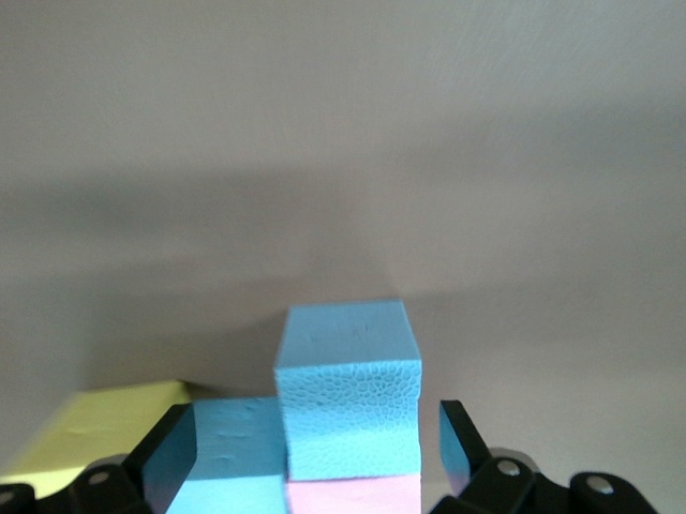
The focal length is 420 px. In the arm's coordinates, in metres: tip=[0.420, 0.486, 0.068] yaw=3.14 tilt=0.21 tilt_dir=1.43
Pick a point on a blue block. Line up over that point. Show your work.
Blue block: pixel (348, 363)
Spot straight below the gripper: (320, 394)
Gap right in the image ≈ 0.013 m
Gap up in the image ≈ 0.015 m
Image right, in the arm's axes = (cos(yaw), sin(yaw)) = (cos(3.14), sin(3.14)) = (-1.000, 0.002)
Image up, in the arm's axes = (-sin(yaw), cos(yaw)) = (-0.002, -1.000)
Move = gap right · image right + gap up · image up = 0.013 · (-1.000, 0.002) + 0.015 · (-0.002, -1.000) = (-0.013, -0.015) m
Goal = tip + move = (0.420, 0.486) + (-0.013, -0.015) = (0.407, 0.471) m
Length of the move = √((-0.013)² + (-0.015)²) = 0.01985 m
Lined up already (within 0.02 m)? 0.01985 < 0.02, so yes
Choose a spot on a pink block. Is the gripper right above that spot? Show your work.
Pink block: pixel (387, 495)
Spot straight below the gripper: (320, 394)
Gap right in the image ≈ 0.030 m
Gap up in the image ≈ -0.056 m
Image right, in the arm's axes = (cos(yaw), sin(yaw)) = (cos(3.14), sin(3.14)) = (-1.000, 0.002)
Image up, in the arm's axes = (-sin(yaw), cos(yaw)) = (-0.002, -1.000)
Move = gap right · image right + gap up · image up = 0.030 · (-1.000, 0.002) + (-0.056) · (-0.002, -1.000) = (-0.030, 0.056) m
Goal = tip + move = (0.420, 0.486) + (-0.030, 0.056) = (0.390, 0.542) m
Length of the move = √((-0.030)² + 0.056²) = 0.064 m
Lined up (within 0.02 m)? 0.064 ≥ 0.02, so no
